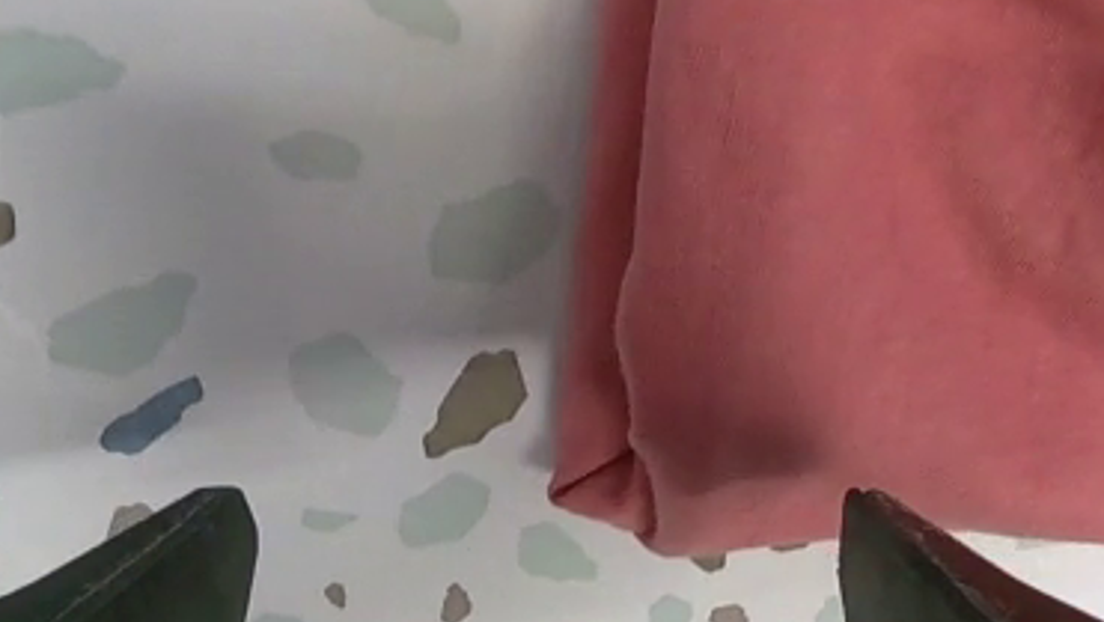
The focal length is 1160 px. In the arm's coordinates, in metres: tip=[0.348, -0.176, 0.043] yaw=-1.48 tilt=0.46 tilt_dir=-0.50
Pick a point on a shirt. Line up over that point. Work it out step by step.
Shirt: at (1063, 102)
Going straight down, the gripper lands at: (493, 390)
Offset right in the picture: about 0.073 m
Offset up in the picture: about 0.046 m
Picture right, in the arm's axes = (cos(yaw), sin(yaw)) = (cos(-1.48), sin(-1.48)) = (0.091, -0.996)
Picture up, in the arm's axes = (-sin(yaw), cos(yaw)) = (0.996, 0.091)
Move = offset right * picture right + offset up * picture up = 0.073 * (0.091, -0.996) + 0.046 * (0.996, 0.091) = (0.052, -0.069) m
Goal = tip + move = (0.348, -0.176) + (0.052, -0.069) = (0.400, -0.245) m
Length of the move = sqrt(0.052^2 + (-0.069)^2) = 0.086 m
Lined up to begin with (within 0.02 m)? 0.086 >= 0.02, so no
